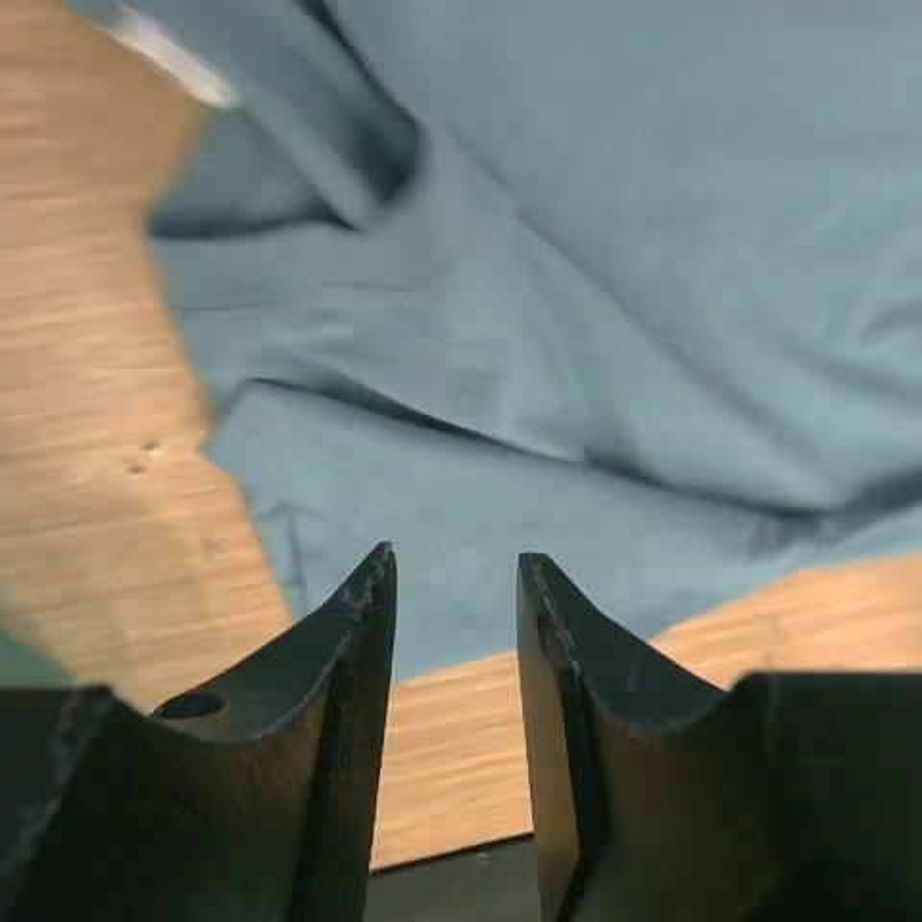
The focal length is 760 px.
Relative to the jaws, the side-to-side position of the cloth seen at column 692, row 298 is 3.1 in to the right.
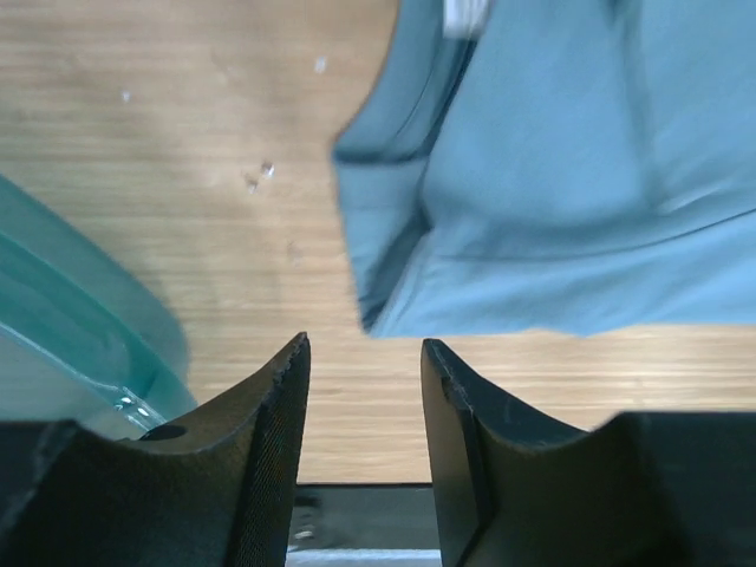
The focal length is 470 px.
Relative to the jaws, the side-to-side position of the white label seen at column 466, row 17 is 1.3 in to the right.
